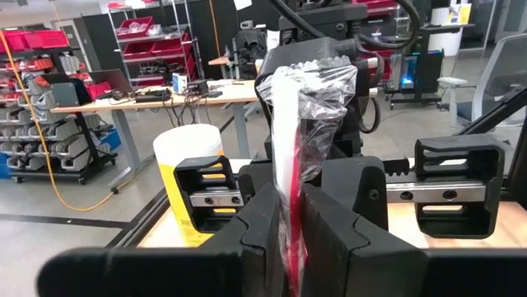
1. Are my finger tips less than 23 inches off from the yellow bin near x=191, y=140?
Yes.
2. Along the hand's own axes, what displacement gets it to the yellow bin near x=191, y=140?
Left: 5.0 inches / down: 2.8 inches / forward: 11.8 inches.
